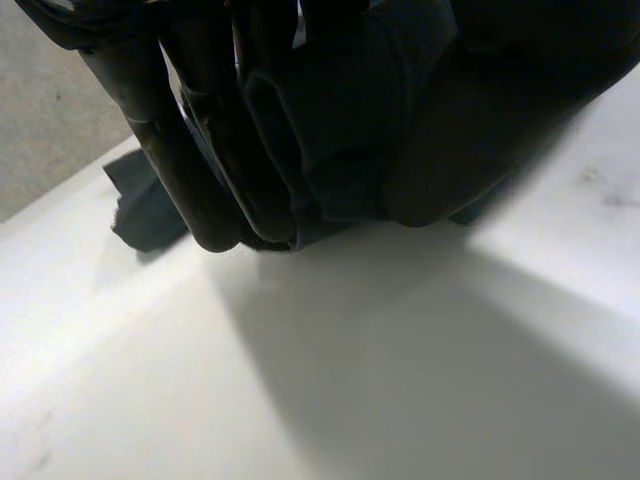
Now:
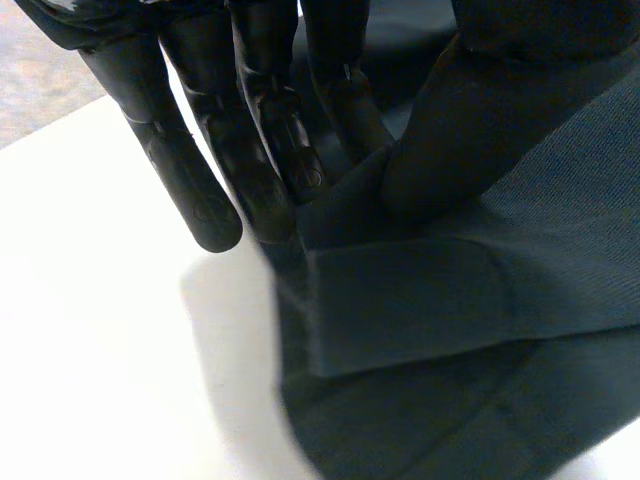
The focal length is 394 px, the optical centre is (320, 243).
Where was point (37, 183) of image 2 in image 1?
[54, 235]
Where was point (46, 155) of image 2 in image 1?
[62, 211]
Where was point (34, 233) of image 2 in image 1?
[49, 274]
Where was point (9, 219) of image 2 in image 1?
[33, 265]
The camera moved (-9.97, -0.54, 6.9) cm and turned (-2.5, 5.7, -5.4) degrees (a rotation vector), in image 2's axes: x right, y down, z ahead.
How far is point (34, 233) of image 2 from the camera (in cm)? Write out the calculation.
In image 1: (49, 274)
Lens distortion: small
Corrected for the turn = (49, 274) rotated by (2.5, -5.7, 5.4) degrees = (-14, 229)
Shift in x = -14 - 34 = -48 px
Pixels from centre = -14 - 320 = -334 px
Depth = (focal length · move right - pixels from centre · move ahead) / shift = (394 · (-9.97) - (-334) · 6.9) / (-48) = (-3928.18 - (-2304.6)) / (-48) = -1623.58 / (-48) = 33.8 cm
